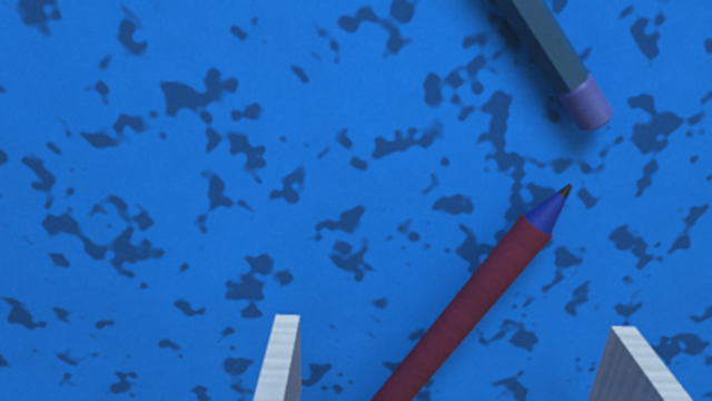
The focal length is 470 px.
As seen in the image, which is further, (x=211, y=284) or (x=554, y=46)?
(x=211, y=284)

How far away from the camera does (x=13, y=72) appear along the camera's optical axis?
117 millimetres

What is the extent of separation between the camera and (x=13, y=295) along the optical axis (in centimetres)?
14.4

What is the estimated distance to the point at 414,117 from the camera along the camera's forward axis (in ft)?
0.411

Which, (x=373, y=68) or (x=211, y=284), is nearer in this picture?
(x=373, y=68)

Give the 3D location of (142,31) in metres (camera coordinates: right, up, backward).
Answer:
(-0.051, 0.041, -0.114)

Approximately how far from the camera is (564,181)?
135 millimetres

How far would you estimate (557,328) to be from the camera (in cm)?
15.7

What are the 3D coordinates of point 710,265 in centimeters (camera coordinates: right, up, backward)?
(11.2, -2.1, -14.9)

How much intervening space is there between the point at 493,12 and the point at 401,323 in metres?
0.096

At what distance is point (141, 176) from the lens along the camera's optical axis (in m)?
0.129

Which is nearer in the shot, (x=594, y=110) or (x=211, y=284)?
(x=594, y=110)

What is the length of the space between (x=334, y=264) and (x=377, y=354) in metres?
0.039

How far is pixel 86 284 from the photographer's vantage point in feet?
0.469

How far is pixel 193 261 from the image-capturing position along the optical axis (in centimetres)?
14.1

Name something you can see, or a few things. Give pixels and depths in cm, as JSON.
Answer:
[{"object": "pen", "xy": [474, 299], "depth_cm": 13.9}]

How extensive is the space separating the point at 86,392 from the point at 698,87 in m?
0.209

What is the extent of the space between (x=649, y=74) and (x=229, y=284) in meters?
0.131
